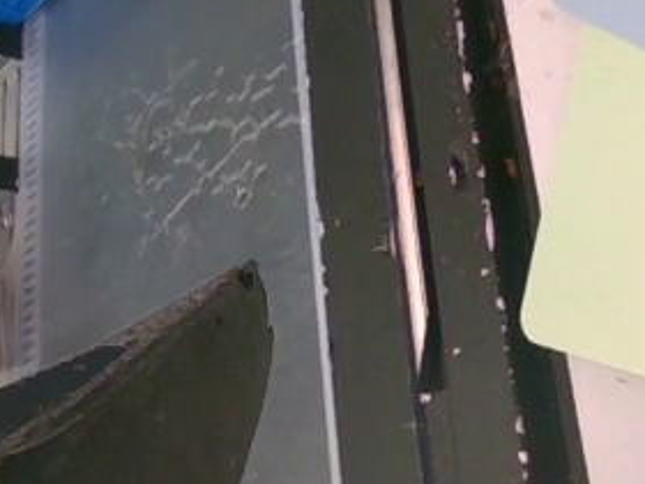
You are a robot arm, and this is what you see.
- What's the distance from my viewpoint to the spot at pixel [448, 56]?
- 48.6 cm
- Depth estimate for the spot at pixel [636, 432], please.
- 37.1 cm
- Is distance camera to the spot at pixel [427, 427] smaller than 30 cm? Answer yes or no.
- no
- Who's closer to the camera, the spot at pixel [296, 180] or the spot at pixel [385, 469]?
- the spot at pixel [385, 469]
